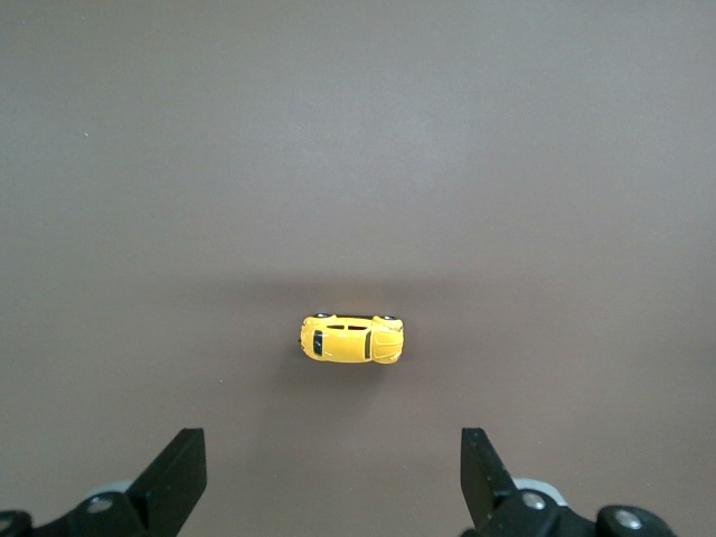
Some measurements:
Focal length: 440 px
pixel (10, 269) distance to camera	444 millimetres
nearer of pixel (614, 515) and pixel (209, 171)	pixel (614, 515)
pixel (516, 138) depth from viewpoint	432 millimetres
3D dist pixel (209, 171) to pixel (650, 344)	502 millimetres
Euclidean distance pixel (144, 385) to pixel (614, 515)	477 millimetres
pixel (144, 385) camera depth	467 millimetres
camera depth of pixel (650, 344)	470 millimetres
